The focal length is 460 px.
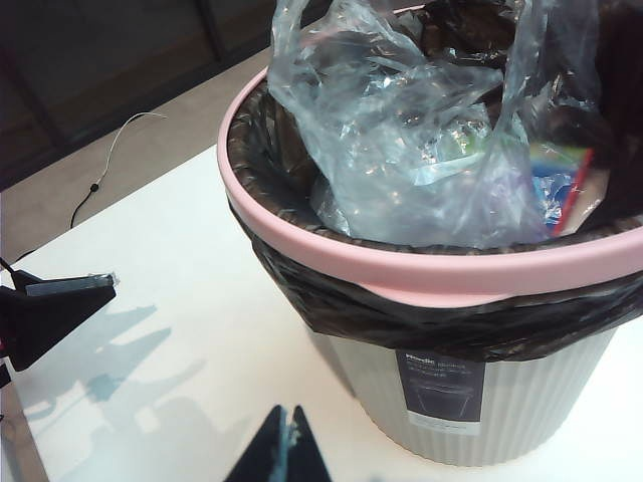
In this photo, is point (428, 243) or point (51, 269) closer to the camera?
point (428, 243)

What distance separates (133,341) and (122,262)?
0.141 meters

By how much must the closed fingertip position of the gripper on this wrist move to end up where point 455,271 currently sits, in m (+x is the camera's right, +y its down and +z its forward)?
(0.052, -0.026, 0.056)

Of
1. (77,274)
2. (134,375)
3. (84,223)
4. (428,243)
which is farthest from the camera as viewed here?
(84,223)

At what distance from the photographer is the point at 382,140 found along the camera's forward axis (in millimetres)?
203

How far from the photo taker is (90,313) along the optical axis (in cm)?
38.2

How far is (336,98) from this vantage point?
0.225 m

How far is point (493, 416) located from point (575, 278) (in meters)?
0.153

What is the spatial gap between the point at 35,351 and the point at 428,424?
0.967ft

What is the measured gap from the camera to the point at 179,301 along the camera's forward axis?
20.81 inches

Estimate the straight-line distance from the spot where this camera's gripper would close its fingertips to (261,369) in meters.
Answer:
0.363

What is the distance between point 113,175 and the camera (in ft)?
7.667

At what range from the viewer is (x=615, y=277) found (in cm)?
15.1

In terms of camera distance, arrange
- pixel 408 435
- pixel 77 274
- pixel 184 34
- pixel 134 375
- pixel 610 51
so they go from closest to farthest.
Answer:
pixel 610 51 → pixel 408 435 → pixel 134 375 → pixel 77 274 → pixel 184 34

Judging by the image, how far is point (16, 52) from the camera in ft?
7.105

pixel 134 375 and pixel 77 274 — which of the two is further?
pixel 77 274

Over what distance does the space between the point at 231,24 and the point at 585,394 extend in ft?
9.901

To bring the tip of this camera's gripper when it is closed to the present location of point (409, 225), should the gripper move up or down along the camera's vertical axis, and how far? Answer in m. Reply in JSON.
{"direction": "up", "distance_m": 0.043}

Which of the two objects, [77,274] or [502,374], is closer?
[502,374]

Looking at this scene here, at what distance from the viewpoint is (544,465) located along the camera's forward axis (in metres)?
0.339

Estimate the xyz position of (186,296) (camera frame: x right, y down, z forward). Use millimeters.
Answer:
(-164, 67, 532)

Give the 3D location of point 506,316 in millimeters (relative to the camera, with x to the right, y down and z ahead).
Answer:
(71, 31, 182)

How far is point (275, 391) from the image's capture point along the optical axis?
1.389 ft

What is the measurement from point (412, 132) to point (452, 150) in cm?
2.1

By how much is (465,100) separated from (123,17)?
2753 mm

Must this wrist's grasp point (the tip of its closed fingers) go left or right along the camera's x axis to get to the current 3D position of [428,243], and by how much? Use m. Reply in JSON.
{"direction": "right", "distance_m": 0.050}

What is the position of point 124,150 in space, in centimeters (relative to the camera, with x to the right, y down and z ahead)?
(-111.0, -48.8, 250.7)
